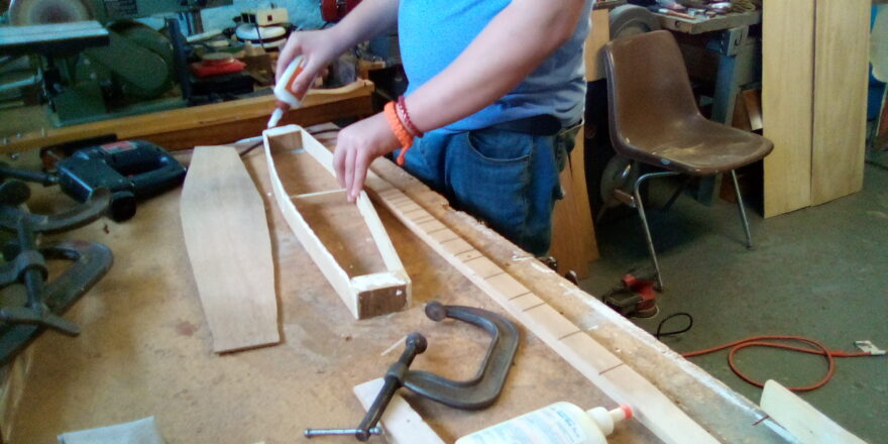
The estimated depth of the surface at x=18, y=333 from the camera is 1.15 m.
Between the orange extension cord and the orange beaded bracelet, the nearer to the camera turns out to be the orange beaded bracelet.
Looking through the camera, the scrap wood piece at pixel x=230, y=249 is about 1.40 m away.
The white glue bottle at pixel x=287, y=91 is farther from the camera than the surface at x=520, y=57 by 0.39 m.
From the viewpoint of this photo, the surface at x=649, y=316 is 2.93 m away.
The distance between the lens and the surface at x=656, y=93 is 3.27 m.
